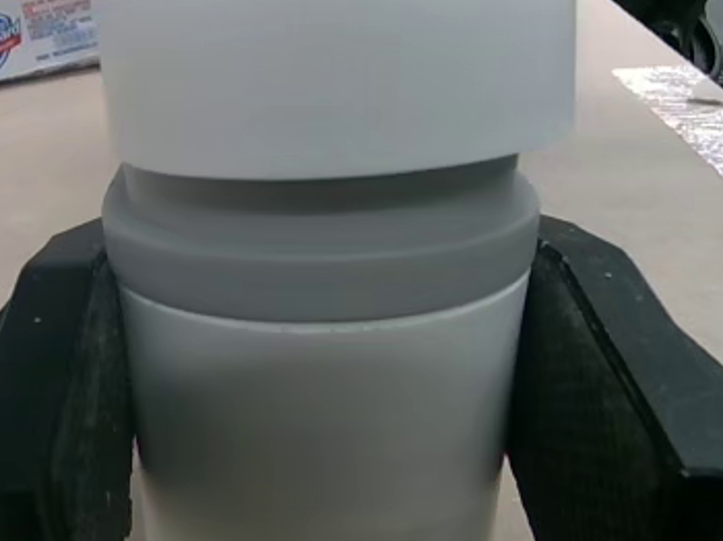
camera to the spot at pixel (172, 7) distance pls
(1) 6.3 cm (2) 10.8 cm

1

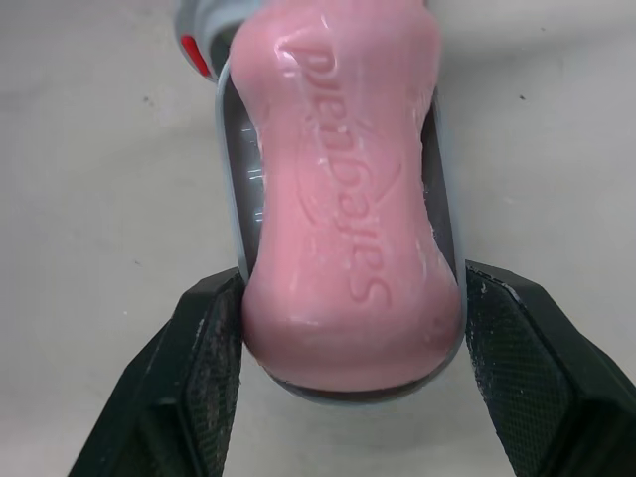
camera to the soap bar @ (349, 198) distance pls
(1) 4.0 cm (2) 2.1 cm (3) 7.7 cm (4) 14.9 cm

3

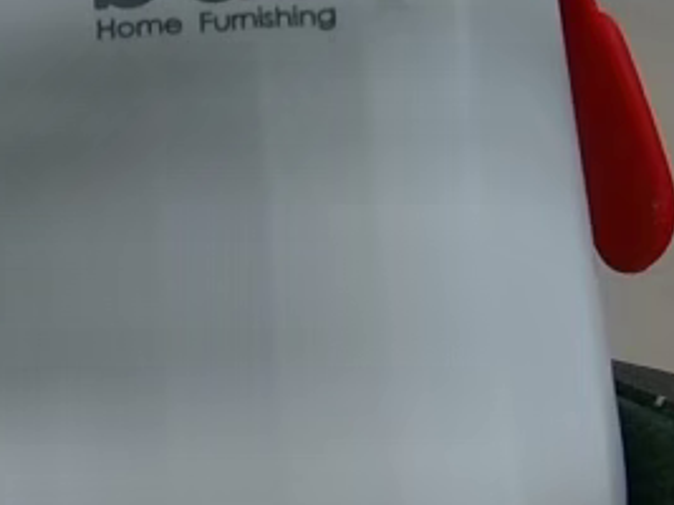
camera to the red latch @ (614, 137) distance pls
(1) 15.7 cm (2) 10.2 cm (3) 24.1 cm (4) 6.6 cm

2

